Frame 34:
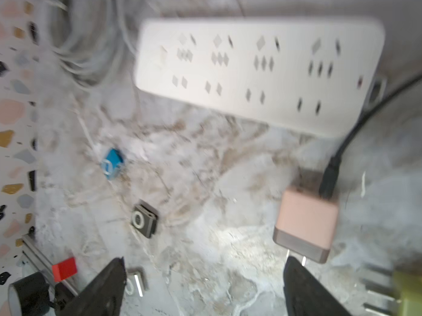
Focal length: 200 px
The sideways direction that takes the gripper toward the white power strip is right.
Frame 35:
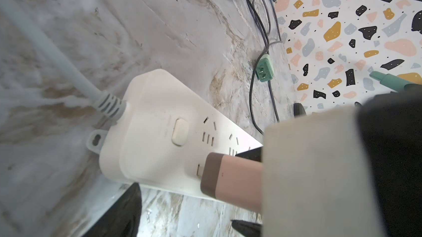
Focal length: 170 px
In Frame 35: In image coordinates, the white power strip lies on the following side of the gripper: left.
